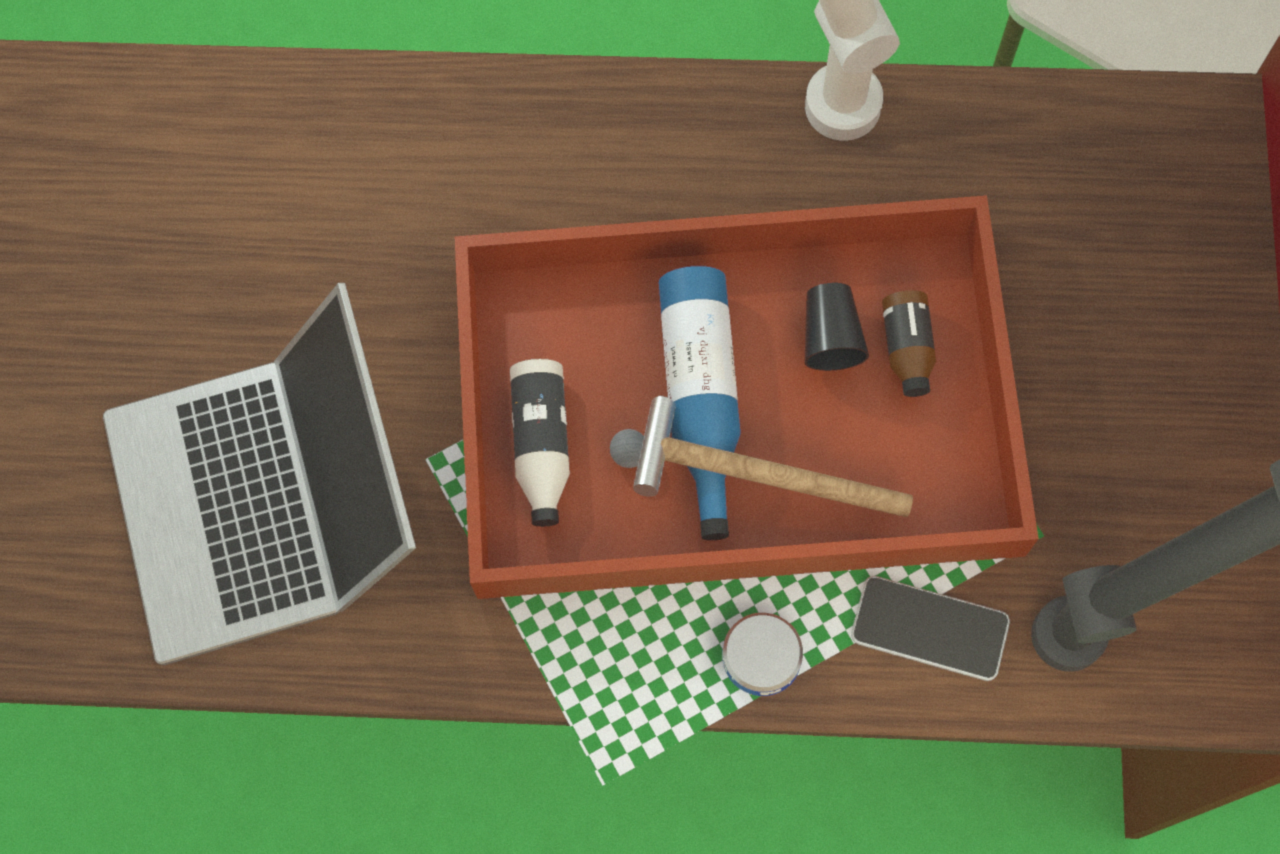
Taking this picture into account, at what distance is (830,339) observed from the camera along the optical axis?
76.54 inches

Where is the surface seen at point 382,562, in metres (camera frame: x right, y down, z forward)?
(-0.266, 0.140, 1.831)

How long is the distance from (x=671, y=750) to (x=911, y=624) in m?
0.887

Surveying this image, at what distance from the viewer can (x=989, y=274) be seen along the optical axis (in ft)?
6.436

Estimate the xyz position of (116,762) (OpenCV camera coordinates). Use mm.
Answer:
(-805, 516, 2725)

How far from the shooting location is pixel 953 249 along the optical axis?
6.727 ft

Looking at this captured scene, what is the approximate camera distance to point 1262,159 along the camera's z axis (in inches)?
81.92

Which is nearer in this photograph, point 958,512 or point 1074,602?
point 1074,602

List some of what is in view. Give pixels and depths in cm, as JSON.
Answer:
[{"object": "cup", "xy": [833, 329], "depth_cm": 194.9}, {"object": "bottle", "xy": [540, 436], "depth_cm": 192.7}]

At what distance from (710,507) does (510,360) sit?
0.981 feet

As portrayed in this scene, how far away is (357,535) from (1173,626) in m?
0.879

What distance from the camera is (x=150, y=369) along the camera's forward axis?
79.89 inches

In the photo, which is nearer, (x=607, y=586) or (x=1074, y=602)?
(x=1074, y=602)

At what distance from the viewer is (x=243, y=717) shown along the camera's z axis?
2.742m

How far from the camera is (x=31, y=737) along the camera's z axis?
2.740m

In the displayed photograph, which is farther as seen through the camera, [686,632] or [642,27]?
[642,27]

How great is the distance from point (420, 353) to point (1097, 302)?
77.7 centimetres

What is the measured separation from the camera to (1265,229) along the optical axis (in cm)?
205.2
